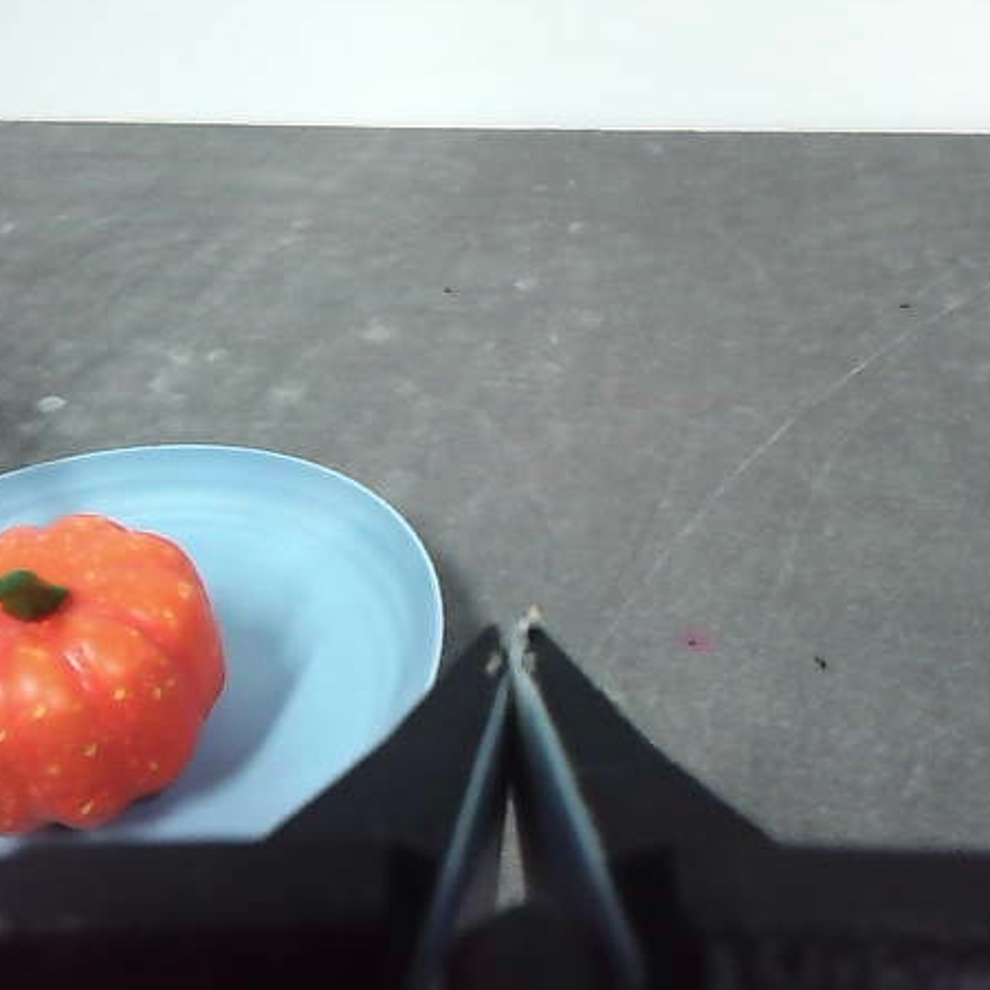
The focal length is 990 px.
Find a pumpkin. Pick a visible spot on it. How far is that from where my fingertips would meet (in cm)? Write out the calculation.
Where the fingertips would meet: pixel (511, 650), depth: about 13.4 cm
Pumpkin: pixel (47, 672), depth: about 22.3 cm
Ahead = object depth - fingertip depth = 22.3 - 13.4 = 8.9 cm
Right of the fingertips: about -10.4 cm
Down from the fingertips: about 2.2 cm
Distance = sqrt(ahead^2 + right^2 + down^2) = sqrt(8.9^2 + (-10.4)^2 + 2.2^2) = 13.9 cm
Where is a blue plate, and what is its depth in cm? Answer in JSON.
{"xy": [322, 581], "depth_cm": 31.9}
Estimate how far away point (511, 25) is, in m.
0.71
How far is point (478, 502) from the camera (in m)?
0.36
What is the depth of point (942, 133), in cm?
69.8
